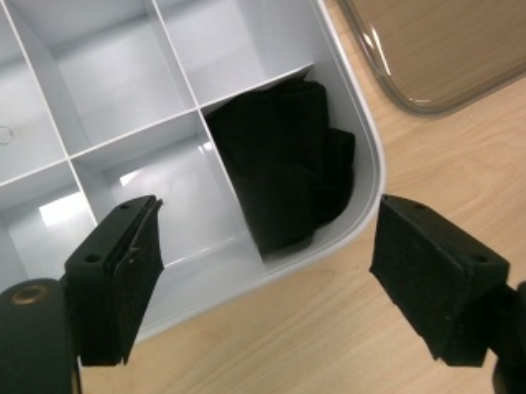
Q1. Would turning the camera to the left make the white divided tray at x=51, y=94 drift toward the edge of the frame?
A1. No

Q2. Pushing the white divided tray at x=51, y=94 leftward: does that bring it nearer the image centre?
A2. No

